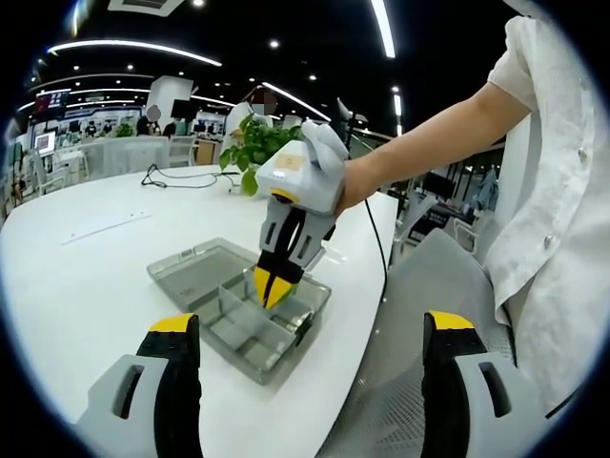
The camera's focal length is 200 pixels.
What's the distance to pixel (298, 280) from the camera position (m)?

0.22 metres

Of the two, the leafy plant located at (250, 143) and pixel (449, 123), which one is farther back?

the leafy plant located at (250, 143)

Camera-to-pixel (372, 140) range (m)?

4.96 metres

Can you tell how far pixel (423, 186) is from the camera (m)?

2.96 metres

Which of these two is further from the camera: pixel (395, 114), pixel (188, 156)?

pixel (395, 114)

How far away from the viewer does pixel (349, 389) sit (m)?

0.17 metres

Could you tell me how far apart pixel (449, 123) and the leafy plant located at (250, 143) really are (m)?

0.63 metres

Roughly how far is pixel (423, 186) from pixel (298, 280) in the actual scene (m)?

3.45 metres

